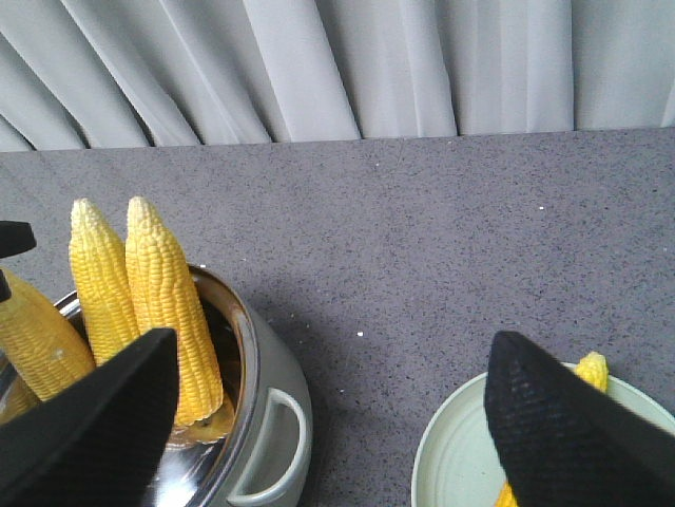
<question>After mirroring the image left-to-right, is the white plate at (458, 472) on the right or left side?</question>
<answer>left</answer>
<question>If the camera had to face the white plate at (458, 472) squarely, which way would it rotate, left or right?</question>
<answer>right</answer>
